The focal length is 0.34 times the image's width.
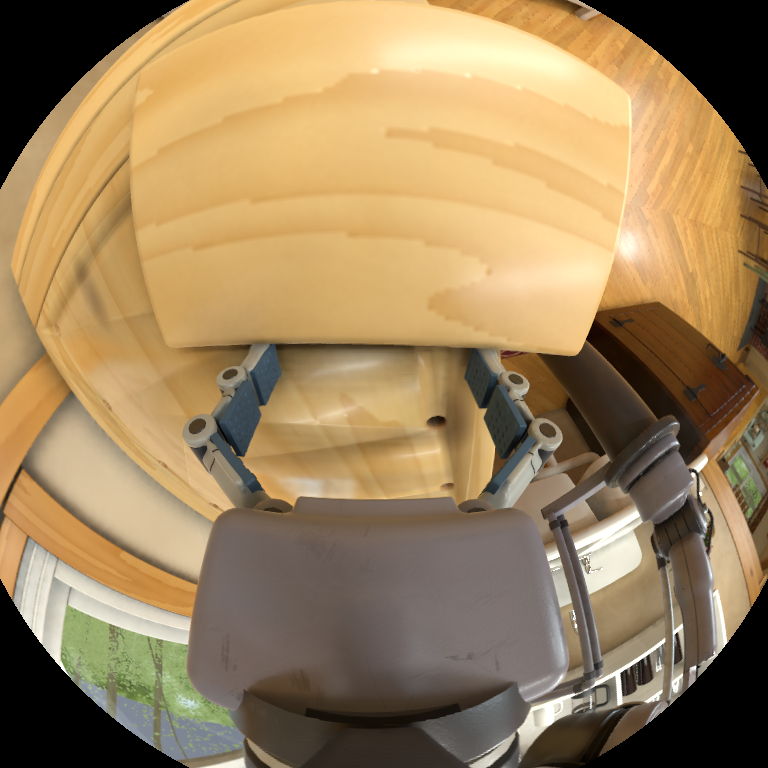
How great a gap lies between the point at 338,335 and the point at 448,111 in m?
0.111

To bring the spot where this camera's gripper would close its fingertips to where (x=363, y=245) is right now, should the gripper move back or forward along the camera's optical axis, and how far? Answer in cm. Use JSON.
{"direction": "back", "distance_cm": 4.6}

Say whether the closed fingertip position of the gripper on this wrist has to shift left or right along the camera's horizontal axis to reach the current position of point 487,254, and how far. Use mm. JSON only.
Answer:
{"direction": "right", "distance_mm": 50}

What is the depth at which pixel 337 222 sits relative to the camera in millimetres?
86

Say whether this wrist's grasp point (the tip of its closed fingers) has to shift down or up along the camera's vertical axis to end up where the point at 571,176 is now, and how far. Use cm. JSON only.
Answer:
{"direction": "up", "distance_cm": 7.8}

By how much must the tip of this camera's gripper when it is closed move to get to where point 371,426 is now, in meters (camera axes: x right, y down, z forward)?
(-0.003, 0.045, 0.047)

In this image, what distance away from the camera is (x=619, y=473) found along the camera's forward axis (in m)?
0.267

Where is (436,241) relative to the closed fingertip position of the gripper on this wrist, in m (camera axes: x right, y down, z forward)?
(0.027, -0.043, -0.047)

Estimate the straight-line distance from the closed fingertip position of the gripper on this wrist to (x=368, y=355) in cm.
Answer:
0.9

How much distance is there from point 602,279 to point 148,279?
24.2 centimetres

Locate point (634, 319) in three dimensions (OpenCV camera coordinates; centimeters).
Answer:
(129.5, -33.4, 86.4)

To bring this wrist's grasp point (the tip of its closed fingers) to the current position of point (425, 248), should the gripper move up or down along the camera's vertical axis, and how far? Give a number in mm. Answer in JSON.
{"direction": "up", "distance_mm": 41}

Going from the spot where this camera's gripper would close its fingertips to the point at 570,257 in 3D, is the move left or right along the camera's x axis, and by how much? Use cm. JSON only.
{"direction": "right", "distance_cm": 9.6}

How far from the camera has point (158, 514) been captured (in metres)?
0.271

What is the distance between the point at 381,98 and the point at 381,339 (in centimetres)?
10.8

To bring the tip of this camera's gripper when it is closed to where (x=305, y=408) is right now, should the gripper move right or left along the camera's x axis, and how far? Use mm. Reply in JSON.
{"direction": "left", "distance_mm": 49}

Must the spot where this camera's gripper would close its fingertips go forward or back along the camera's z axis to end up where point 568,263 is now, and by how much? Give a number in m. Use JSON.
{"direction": "back", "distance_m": 0.045}

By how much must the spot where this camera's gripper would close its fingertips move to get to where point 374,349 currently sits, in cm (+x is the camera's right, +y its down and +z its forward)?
(0.0, -0.5, 0.6)

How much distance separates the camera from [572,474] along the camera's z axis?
1.125 m

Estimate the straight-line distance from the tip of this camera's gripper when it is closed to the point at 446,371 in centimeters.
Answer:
4.8
